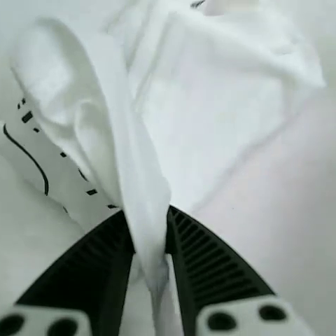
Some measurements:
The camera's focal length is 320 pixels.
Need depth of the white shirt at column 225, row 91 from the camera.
20.4 cm

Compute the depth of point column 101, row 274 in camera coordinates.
10.0 cm

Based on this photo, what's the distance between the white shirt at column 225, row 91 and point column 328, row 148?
8.1 cm

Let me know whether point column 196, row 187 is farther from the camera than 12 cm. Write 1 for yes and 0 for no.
1

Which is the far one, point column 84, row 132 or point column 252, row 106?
point column 252, row 106

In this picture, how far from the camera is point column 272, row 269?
23.8 cm

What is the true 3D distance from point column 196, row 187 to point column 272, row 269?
8.4 cm

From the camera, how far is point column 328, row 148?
21.5 cm

